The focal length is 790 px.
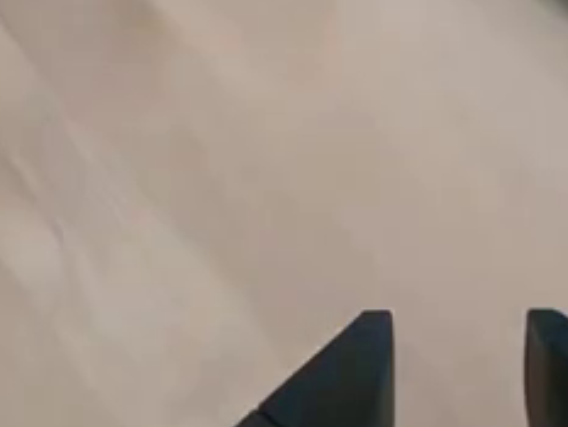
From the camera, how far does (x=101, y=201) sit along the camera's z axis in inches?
10.64

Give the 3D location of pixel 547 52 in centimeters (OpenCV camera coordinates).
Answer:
(9.4, -5.8, 27.3)

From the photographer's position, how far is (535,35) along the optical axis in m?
0.28

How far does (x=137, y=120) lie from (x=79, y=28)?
0.05 m

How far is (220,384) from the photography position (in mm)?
240

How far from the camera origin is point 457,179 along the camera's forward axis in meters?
0.26

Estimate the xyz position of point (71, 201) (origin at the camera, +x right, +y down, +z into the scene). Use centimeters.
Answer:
(-6.9, -0.4, 27.1)

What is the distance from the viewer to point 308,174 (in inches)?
10.44

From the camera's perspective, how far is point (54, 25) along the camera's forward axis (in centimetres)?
30.3

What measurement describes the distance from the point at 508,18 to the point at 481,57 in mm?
20

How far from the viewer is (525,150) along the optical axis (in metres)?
0.26

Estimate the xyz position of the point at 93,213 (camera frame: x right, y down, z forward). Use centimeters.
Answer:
(-6.1, 0.0, 26.9)

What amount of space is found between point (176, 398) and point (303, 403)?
0.17m

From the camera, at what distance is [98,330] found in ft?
0.83

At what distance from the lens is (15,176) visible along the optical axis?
27.8cm
